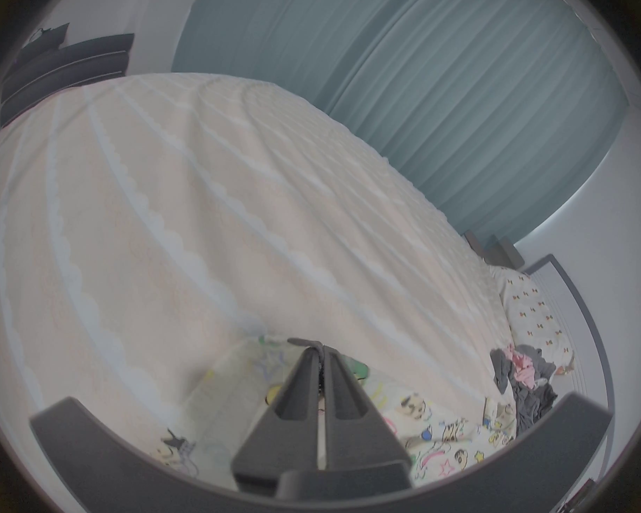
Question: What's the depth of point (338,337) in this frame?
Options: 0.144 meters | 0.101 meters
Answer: 0.144 meters

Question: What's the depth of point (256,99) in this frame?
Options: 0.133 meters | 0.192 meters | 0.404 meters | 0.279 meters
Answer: 0.404 meters

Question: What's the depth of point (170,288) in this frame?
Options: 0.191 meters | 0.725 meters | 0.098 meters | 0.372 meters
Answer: 0.098 meters

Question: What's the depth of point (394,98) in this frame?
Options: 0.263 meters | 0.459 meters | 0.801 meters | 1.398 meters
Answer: 0.801 meters

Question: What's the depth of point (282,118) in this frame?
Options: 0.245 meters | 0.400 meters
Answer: 0.400 meters

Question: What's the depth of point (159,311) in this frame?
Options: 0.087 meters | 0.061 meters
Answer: 0.087 meters

